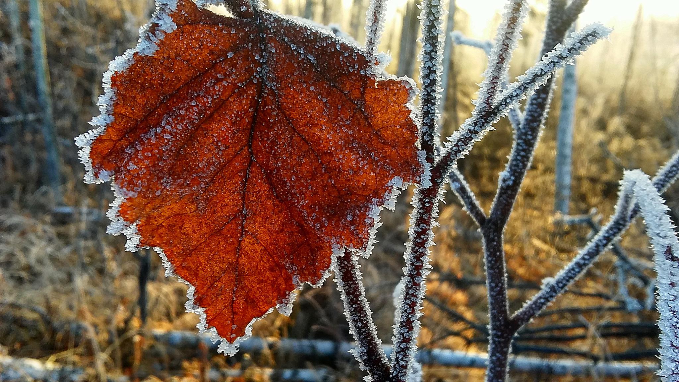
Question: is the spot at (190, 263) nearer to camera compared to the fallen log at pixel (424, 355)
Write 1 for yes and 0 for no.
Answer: 1

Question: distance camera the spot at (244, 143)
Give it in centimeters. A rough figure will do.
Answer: ~62 centimeters.

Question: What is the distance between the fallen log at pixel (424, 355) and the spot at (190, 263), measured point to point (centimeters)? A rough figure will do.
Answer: ~204 centimeters.

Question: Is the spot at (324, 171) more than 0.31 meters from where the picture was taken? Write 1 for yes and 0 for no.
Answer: 1

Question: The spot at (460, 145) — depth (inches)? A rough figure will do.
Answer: ~26 inches.

